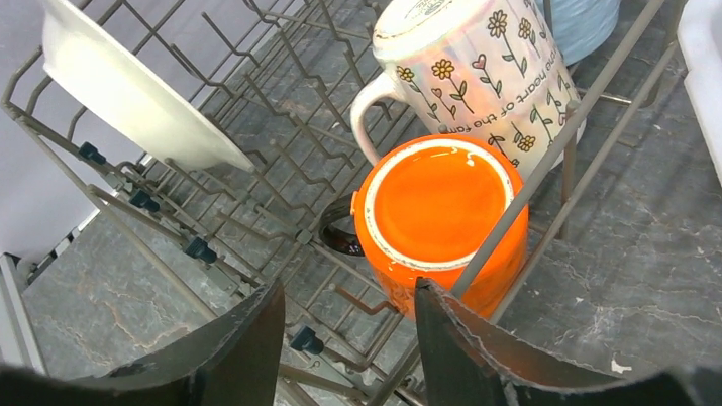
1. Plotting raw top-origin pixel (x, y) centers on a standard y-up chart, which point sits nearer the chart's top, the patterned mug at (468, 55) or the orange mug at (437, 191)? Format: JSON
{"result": "the orange mug"}
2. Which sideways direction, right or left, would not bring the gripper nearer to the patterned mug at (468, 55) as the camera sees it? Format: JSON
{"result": "left"}
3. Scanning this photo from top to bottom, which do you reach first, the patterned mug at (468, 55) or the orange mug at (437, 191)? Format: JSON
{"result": "the patterned mug"}
